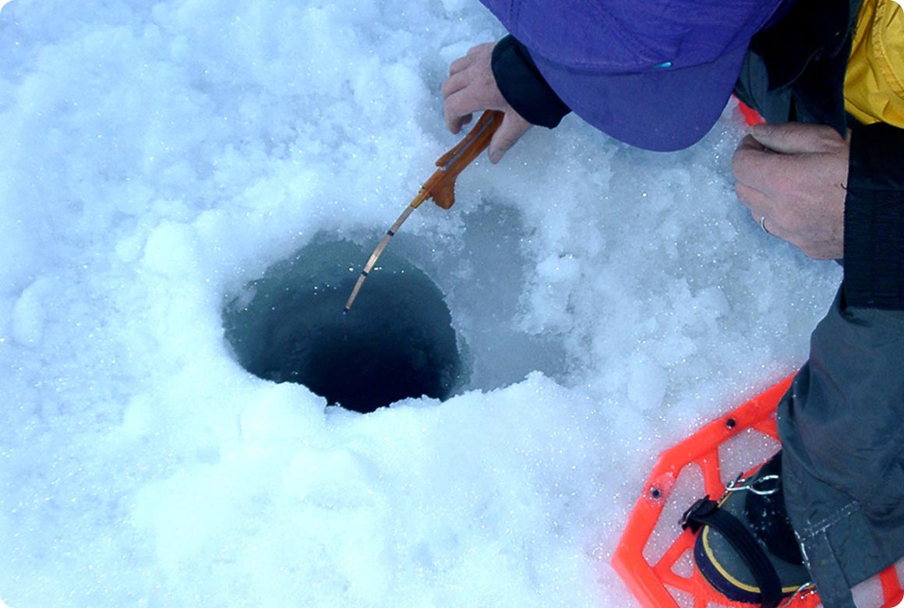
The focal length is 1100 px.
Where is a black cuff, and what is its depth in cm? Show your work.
Pixel: (525, 84)
Opposite edges: (496, 44), (554, 125)
Apparent span = √((554 − 496)² + (125 − 44)²) = 100 px
Actual span ≈ 9.0 cm
Depth = focal length × actual span ÷ apparent span = 1100 × 9.0 ÷ 100 = 99.0 cm
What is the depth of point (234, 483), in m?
0.989
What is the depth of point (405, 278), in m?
1.159
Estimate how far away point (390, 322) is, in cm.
121.1
